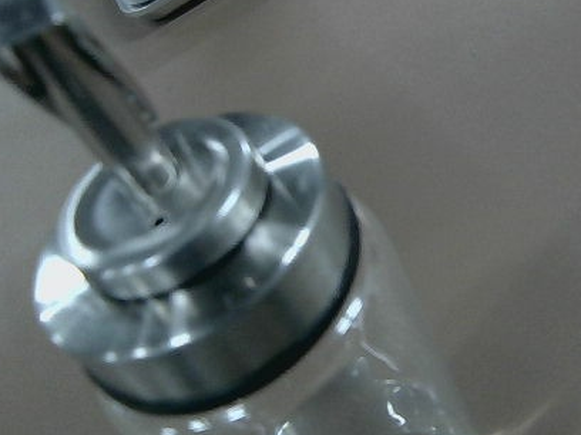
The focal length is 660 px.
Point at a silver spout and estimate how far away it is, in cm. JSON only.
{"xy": [47, 54], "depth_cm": 10.0}
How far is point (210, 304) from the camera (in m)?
0.107
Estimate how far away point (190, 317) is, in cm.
10.7
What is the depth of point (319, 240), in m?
0.114
